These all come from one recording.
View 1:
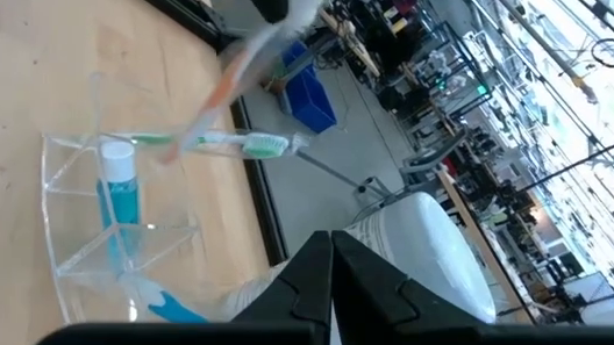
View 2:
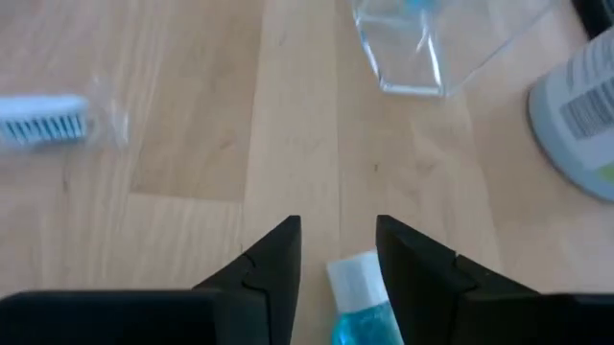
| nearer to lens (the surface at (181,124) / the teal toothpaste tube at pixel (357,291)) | teal toothpaste tube at pixel (357,291) |
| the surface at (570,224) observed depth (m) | 0.19 |
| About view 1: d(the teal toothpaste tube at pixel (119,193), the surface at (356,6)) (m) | 4.10 |
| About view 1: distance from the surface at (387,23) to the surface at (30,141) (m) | 4.40 |
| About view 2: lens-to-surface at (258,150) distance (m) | 0.16 |
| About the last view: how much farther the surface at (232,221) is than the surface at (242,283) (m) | 0.08 |
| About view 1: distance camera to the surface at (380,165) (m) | 4.32 |
